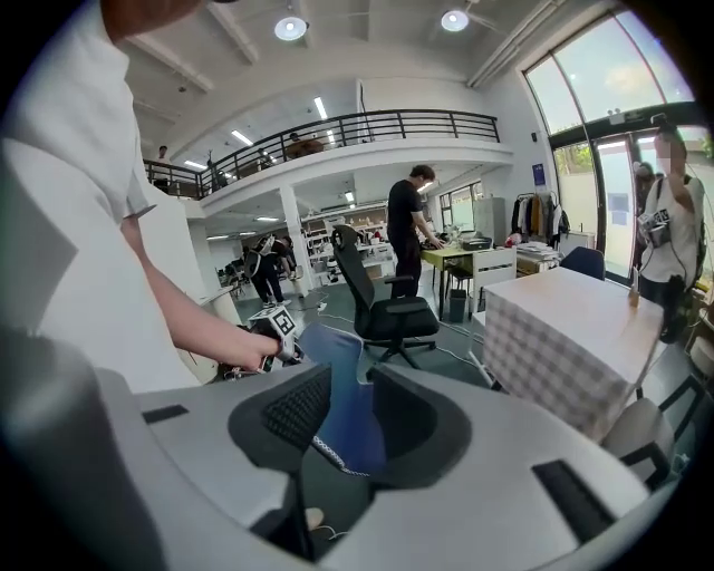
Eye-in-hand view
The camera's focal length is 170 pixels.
Depth-wise, of the point at column 201, row 302 and the point at column 242, row 358, the nearer is the point at column 242, row 358.
From the viewpoint of this photo, the point at column 427, row 202 is 17 feet away.
From the point at column 292, row 247 to the point at column 242, row 358 it is 12 feet.
Measured from the camera, the point at column 498, row 261 is 3 feet away.
Seen from the camera, the point at column 492, row 170 lies at a depth of 11 feet.
Out of the point at column 421, row 244 and the point at column 292, row 247, the one further from the camera is the point at column 292, row 247.
